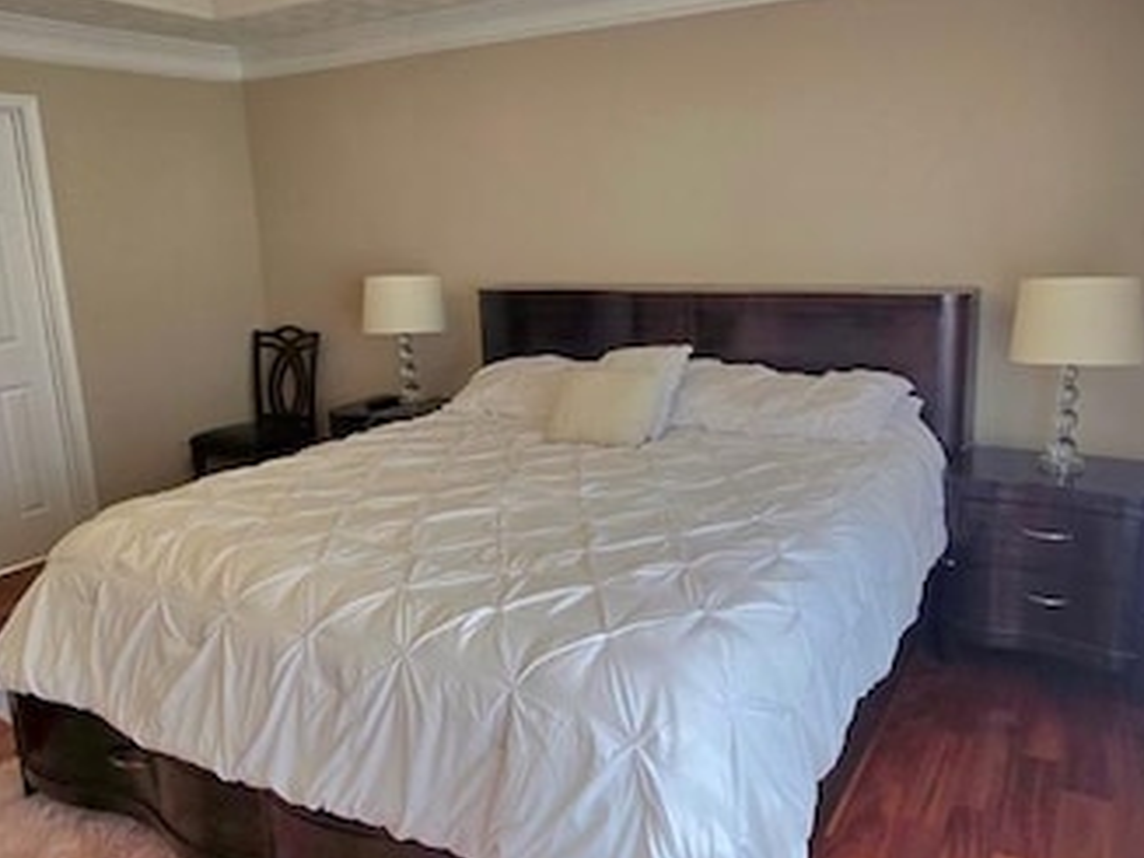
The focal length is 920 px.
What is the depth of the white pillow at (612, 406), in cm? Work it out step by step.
Opposite edges: (549, 406), (666, 406)
Actual size ≈ 39.1 cm
Apparent size = 666 − 549 = 117 px
Depth = focal length × actual size ÷ apparent size = 920 × 39.1 ÷ 117 = 307.5 cm
